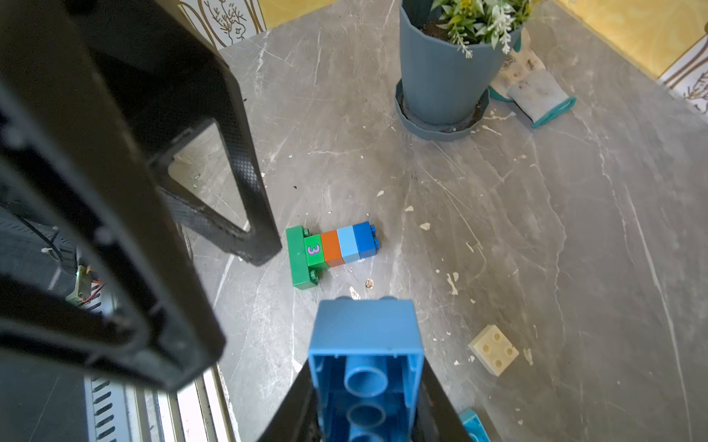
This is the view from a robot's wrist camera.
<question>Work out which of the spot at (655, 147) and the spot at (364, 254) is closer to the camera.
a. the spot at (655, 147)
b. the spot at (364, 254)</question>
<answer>b</answer>
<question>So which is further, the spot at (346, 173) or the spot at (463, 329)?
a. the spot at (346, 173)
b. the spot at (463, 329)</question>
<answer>a</answer>
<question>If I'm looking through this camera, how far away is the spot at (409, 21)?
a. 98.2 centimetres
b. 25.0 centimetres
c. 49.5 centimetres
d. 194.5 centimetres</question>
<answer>b</answer>
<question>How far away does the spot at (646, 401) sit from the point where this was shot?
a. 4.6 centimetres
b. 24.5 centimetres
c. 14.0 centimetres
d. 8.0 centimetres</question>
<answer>b</answer>
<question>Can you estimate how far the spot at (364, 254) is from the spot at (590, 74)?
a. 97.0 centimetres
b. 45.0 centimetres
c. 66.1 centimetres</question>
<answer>b</answer>
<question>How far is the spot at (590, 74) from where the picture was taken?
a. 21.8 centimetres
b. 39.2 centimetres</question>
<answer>b</answer>
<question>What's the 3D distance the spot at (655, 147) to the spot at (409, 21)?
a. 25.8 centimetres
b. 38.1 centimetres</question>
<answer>b</answer>
